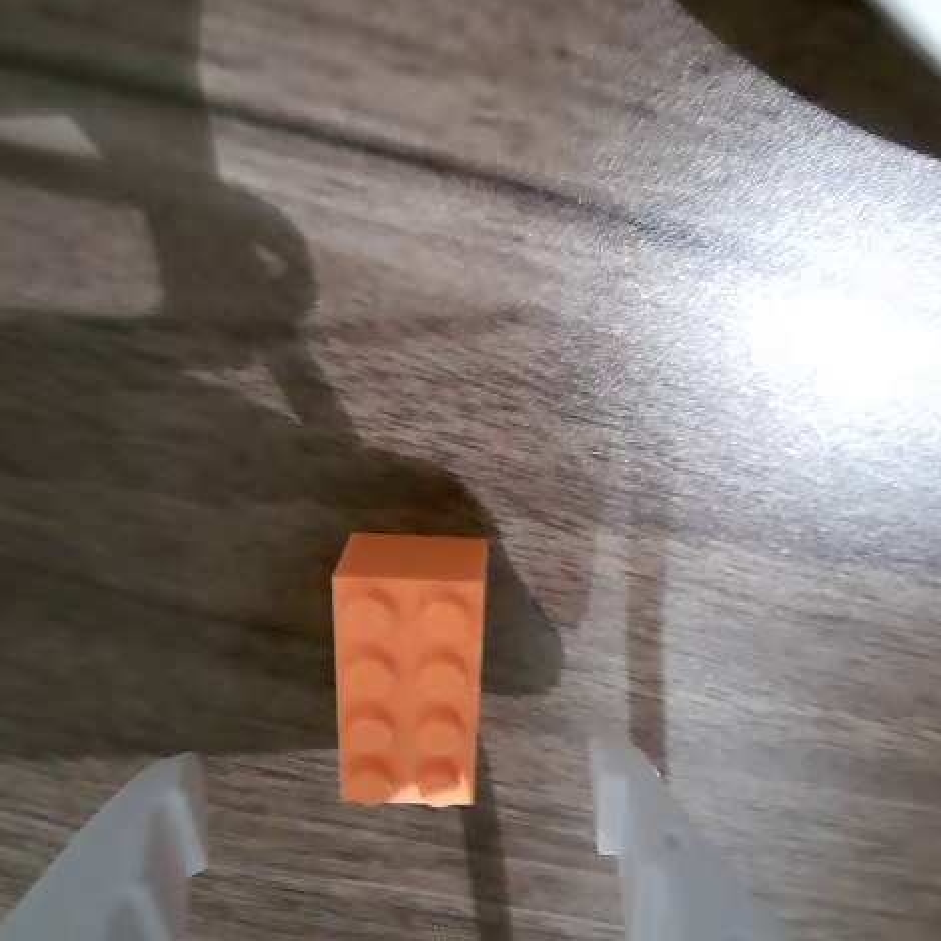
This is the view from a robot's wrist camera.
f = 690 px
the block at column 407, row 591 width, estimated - 0.015 meters
